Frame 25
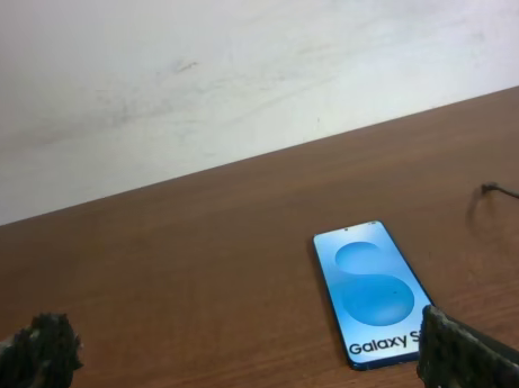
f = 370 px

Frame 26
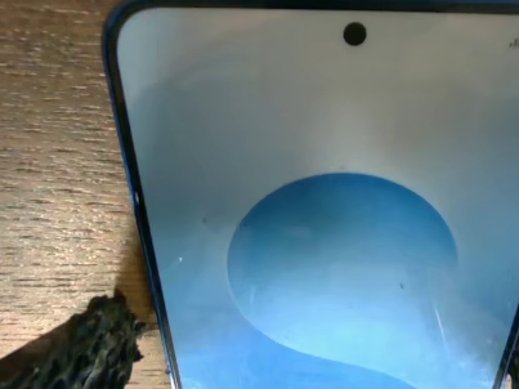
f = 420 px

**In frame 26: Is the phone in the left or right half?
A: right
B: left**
A: right

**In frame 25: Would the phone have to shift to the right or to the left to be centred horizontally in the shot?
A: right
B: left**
B: left

